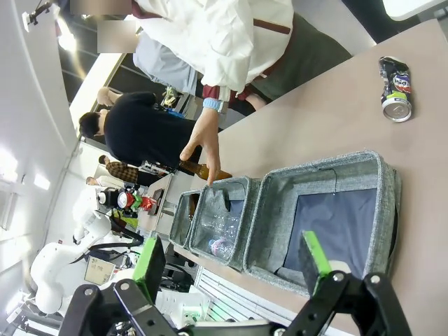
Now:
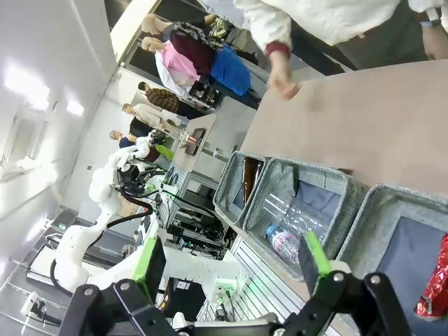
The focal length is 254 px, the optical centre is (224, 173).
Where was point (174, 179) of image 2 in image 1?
[140, 241]
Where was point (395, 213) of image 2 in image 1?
[293, 194]
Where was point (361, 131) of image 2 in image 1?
[268, 148]
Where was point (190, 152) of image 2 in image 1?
[152, 213]
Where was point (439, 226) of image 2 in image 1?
[327, 190]
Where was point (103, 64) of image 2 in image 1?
[65, 138]
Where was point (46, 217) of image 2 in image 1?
[22, 290]
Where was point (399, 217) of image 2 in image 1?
[297, 196]
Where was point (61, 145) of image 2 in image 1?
[31, 219]
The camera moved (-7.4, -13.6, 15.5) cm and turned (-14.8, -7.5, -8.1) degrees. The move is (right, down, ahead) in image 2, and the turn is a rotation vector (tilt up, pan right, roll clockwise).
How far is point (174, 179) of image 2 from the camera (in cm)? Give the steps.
Same point in image 1: (140, 241)
Lens distortion: too large to triangulate
Depth by eye ≈ 255.4 cm
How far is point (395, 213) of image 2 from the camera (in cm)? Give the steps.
Same point in image 1: (293, 194)
Lens distortion: too large to triangulate
Depth by eye ≈ 37.5 cm
